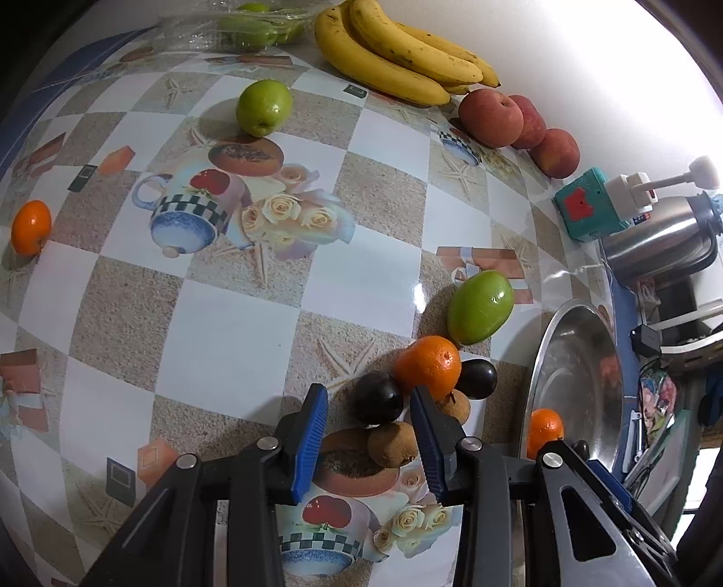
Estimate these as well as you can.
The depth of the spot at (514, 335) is 8 inches.
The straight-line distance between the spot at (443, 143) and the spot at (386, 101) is 3 inches.
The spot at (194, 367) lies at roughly 5 inches from the camera.
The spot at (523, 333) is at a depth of 8 inches.
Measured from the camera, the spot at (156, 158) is 5 inches away.
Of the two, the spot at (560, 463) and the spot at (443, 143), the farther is the spot at (443, 143).
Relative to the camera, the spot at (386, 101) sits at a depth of 8 inches.
